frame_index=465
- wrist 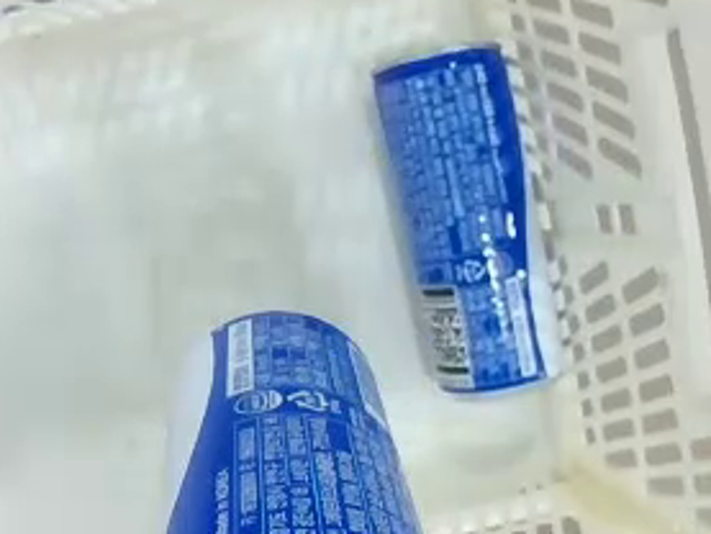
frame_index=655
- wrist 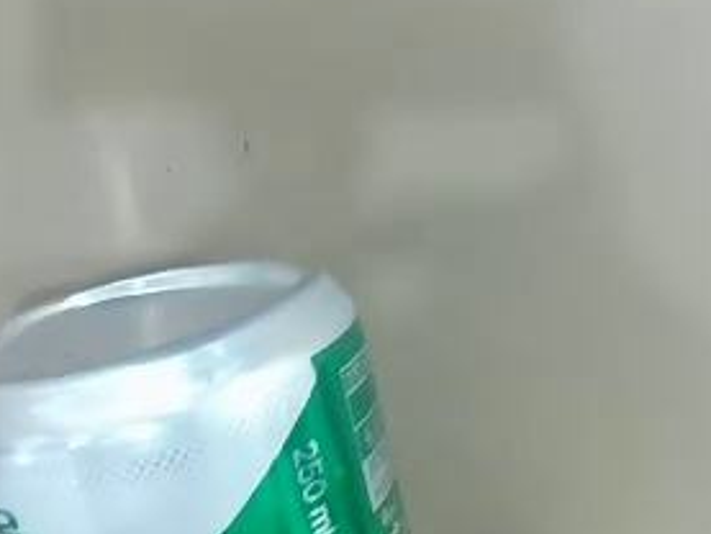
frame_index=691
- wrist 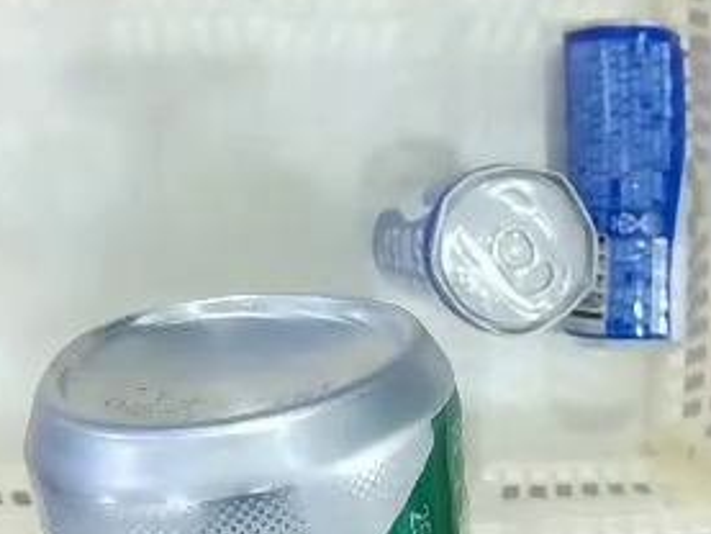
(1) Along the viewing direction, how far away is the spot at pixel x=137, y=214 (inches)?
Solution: Approximately 15.5 in.
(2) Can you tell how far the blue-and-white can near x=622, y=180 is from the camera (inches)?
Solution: Approximately 14.5 in.
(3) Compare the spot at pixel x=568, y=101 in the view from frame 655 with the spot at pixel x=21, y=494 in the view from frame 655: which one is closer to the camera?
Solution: The spot at pixel x=21, y=494 in the view from frame 655.
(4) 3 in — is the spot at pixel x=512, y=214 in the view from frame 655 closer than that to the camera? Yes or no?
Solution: No.
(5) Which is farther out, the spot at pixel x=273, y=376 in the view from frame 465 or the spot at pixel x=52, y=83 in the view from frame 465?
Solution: The spot at pixel x=52, y=83 in the view from frame 465.
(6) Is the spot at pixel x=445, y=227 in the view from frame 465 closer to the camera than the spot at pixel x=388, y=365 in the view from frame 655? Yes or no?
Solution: No.
